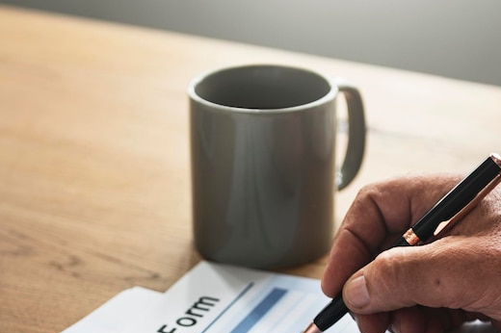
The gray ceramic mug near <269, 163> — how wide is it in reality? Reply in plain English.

Maybe 0.086 m.

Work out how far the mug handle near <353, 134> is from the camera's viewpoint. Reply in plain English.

It's 0.783 m away.

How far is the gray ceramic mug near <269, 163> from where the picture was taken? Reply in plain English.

Looks like 0.723 m.

